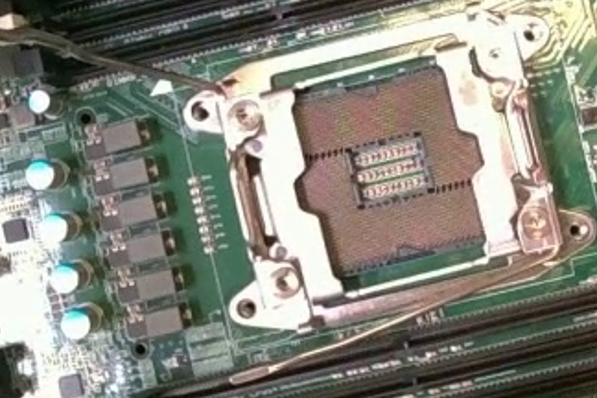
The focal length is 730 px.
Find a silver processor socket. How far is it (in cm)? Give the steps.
Pixel: (395, 168)
Endpoints: (239, 205), (537, 136)
Size in the image = sqrt((537 - 239)^2 + (205 - 136)^2) = 306 px
Real size ≈ 8.4 cm
Distance from the camera = focal length * real size / size in the image = 730 * 8.4 / 306 = 20.0 cm
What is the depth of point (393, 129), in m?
0.201
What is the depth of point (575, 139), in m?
0.202
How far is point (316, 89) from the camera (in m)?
0.201
